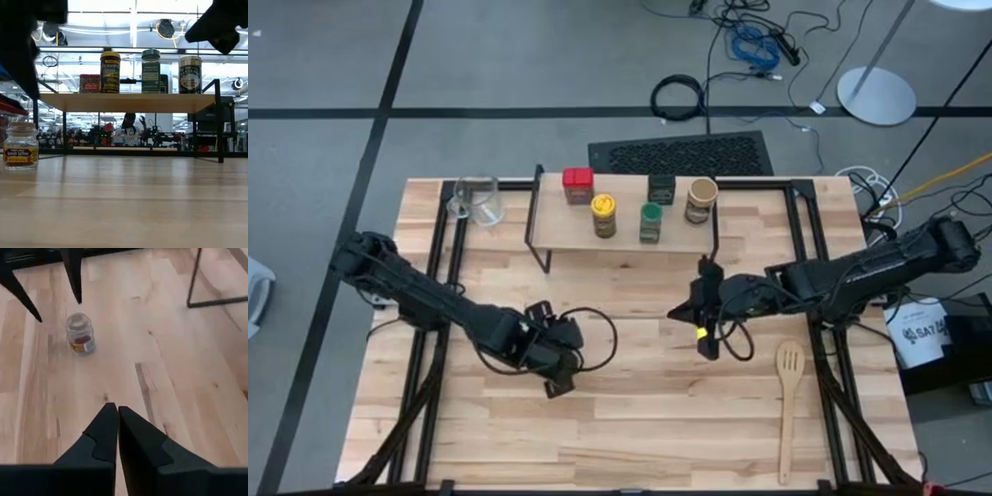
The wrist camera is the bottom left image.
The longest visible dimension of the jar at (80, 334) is 6.6cm.
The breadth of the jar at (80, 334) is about 4.0cm.
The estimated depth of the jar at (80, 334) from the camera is 34.9cm.
